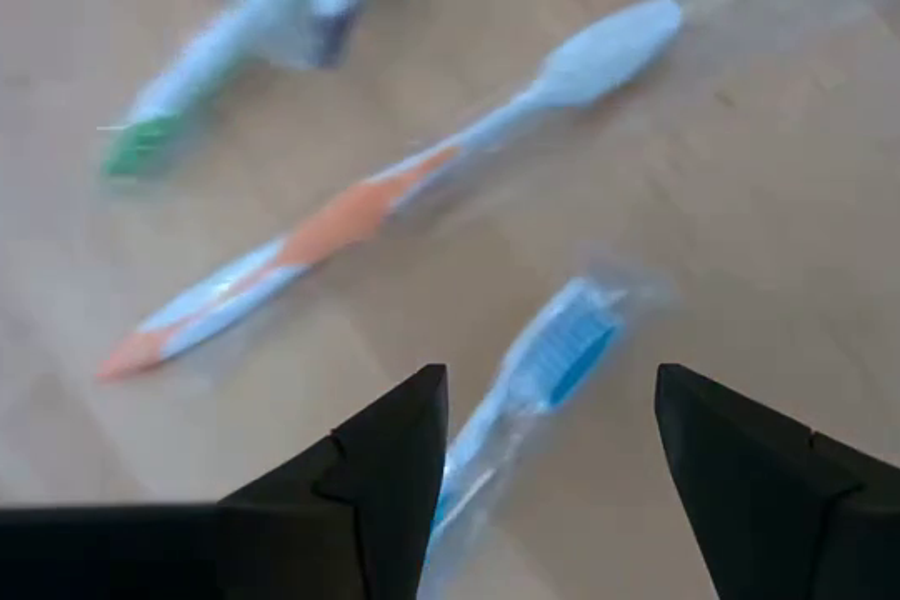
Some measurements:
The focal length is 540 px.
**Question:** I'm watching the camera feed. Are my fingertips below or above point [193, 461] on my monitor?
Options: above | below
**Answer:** above

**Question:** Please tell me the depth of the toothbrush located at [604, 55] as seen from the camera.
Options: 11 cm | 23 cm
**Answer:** 11 cm

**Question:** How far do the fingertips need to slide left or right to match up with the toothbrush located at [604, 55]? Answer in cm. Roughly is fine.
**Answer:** right: 1 cm

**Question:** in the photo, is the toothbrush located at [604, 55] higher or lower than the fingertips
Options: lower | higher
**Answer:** higher

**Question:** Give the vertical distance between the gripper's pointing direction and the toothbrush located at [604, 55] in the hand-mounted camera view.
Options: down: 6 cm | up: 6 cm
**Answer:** up: 6 cm

